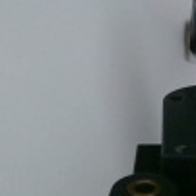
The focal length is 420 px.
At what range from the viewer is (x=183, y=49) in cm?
12.7

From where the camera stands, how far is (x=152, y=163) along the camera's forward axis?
0.083 m

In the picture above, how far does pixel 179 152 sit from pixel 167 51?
0.058m

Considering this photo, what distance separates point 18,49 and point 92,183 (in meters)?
0.045

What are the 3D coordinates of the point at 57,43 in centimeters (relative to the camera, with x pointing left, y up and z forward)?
(1.1, 1.6, 12.6)

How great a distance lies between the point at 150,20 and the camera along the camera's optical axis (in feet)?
0.433

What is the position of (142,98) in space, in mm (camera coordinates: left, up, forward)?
(-13, 0, 118)

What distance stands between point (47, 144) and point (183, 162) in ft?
0.153

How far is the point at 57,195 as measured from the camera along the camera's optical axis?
0.340 feet

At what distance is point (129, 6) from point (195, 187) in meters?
0.077

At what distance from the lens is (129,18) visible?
0.434 ft

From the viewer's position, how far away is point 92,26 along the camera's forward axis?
0.130m

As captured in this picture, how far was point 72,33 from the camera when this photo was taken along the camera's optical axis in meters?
0.129

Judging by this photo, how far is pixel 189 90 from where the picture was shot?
102 mm

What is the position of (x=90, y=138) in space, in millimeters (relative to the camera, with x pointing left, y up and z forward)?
(1, -11, 112)

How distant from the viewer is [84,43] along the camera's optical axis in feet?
0.417
